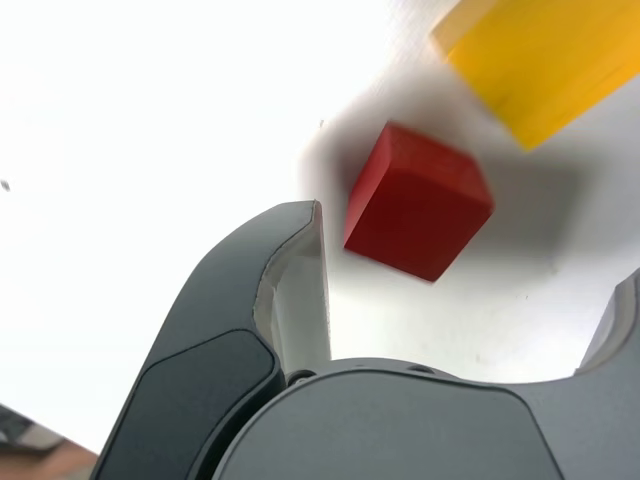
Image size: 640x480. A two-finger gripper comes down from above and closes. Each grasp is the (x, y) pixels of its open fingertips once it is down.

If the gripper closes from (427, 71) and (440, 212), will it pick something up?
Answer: No

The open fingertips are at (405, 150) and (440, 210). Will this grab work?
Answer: No

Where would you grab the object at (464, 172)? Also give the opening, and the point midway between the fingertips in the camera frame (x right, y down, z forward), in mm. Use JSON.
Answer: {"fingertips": [[330, 136], [494, 216]], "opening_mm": 77, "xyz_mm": [40, -26, 159]}

